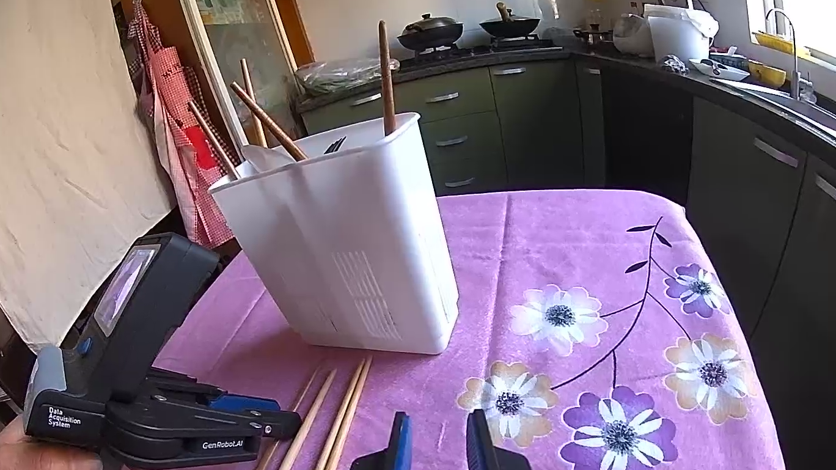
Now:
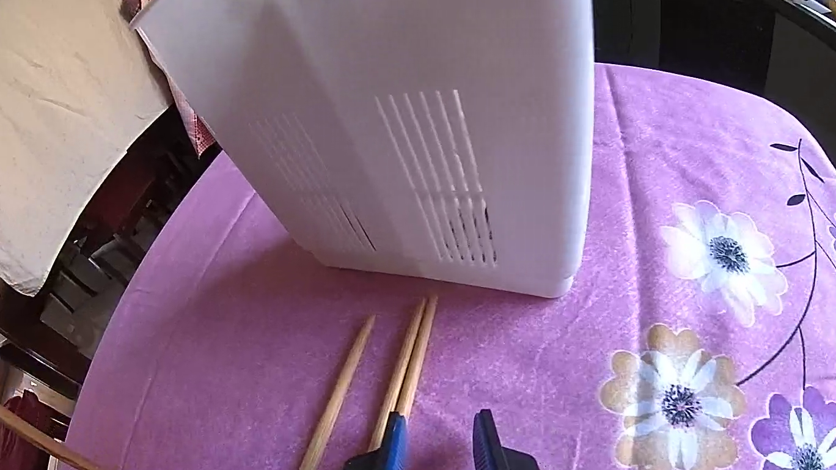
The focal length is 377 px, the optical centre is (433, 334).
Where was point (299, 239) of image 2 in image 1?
[294, 326]
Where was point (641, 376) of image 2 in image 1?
[484, 389]
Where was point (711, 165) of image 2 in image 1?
[564, 259]
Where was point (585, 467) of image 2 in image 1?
[447, 438]
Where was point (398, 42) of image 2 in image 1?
[339, 232]
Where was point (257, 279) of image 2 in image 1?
[265, 353]
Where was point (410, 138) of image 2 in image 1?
[348, 272]
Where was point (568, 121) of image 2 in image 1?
[409, 261]
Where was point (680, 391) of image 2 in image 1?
[509, 395]
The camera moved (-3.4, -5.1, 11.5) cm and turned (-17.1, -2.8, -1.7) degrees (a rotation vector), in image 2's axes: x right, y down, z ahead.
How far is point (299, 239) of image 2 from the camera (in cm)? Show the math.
Same point in image 1: (294, 326)
Lens distortion: too large to triangulate
Depth by eye ≈ 17.5 cm
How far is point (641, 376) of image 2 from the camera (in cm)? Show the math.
Same point in image 1: (484, 389)
Lens distortion: too large to triangulate
Depth by eye ≈ 12.7 cm
